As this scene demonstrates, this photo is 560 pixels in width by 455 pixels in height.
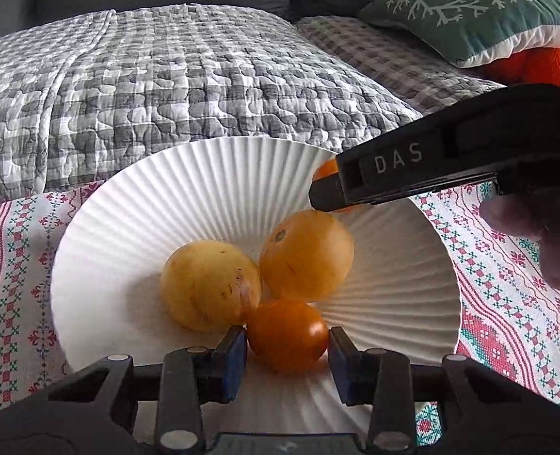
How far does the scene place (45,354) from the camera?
15.0 centimetres

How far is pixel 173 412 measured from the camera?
0.067 meters

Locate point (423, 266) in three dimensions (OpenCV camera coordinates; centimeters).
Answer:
(7.9, 2.1, 18.9)

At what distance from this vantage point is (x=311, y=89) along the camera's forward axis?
12.09 inches

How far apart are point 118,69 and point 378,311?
299 mm

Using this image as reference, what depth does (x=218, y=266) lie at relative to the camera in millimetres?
161

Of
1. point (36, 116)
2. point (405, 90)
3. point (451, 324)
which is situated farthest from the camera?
point (405, 90)

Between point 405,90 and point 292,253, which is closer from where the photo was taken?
point 292,253

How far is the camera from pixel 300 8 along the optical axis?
2.213 feet

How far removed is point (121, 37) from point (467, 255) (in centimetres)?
49.2

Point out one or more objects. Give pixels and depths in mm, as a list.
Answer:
- small orange fruit [288, 333]: 138 mm
- white pleated plate [113, 260]: 177 mm
- yellow-orange fruit [307, 255]: 172 mm
- green cushion [472, 12]: 367 mm
- yellow fruit [210, 284]: 155 mm

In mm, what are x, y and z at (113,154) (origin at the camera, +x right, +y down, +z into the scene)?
(-126, -57, 250)

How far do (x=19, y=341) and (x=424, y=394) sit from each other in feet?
0.633

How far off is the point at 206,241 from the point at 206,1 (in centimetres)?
62.4

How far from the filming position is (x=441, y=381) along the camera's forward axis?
0.086m

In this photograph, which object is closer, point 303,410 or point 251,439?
point 251,439

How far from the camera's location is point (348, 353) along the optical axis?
109 millimetres

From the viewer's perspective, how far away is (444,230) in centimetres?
25.8
